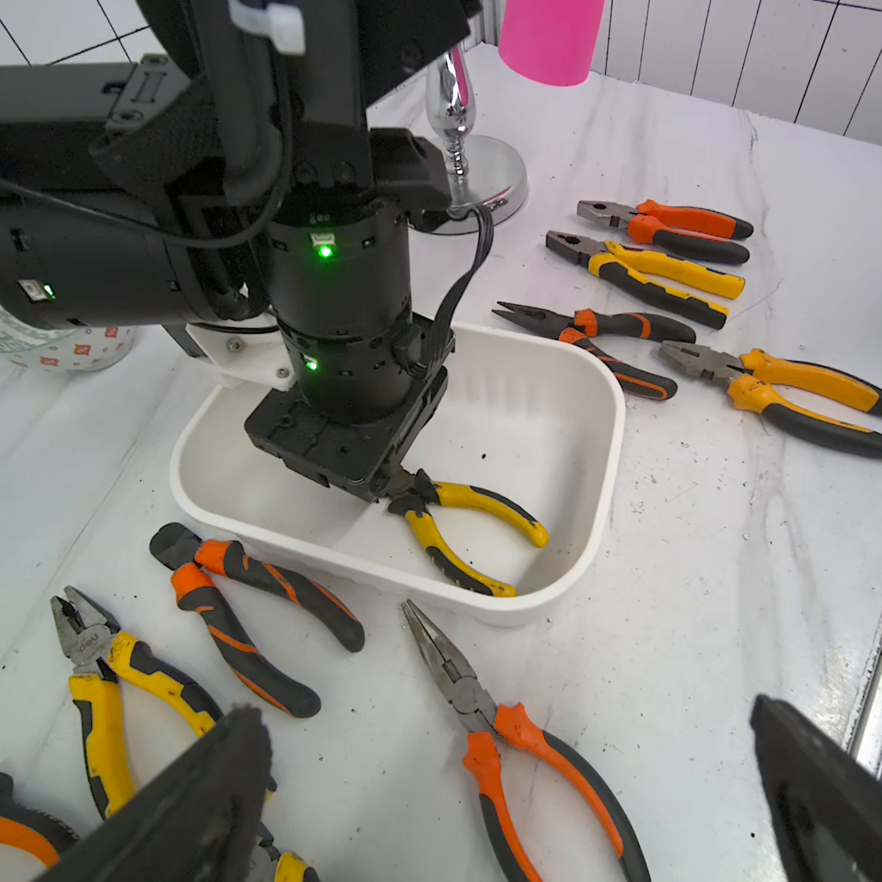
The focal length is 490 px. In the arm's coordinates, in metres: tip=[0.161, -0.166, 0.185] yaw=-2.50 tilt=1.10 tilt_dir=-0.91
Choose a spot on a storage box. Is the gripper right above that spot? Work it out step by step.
Storage box: at (530, 403)
Where the gripper would land: (509, 787)
Gap right in the image ≈ 0.019 m
Gap up in the image ≈ 0.207 m
Image right, in the arm's axes = (cos(yaw), sin(yaw)) = (cos(-2.50), sin(-2.50)) = (-0.801, -0.598)
Image up, in the arm's axes = (-sin(yaw), cos(yaw)) = (0.598, -0.801)
Move = gap right * image right + gap up * image up = 0.019 * (-0.801, -0.598) + 0.207 * (0.598, -0.801) = (0.109, -0.177) m
New position = tip + move = (0.161, -0.166) + (0.109, -0.177) = (0.270, -0.343) m
Length of the move = sqrt(0.109^2 + (-0.177)^2) = 0.208 m
Lined up (within 0.02 m)? 0.208 >= 0.02, so no
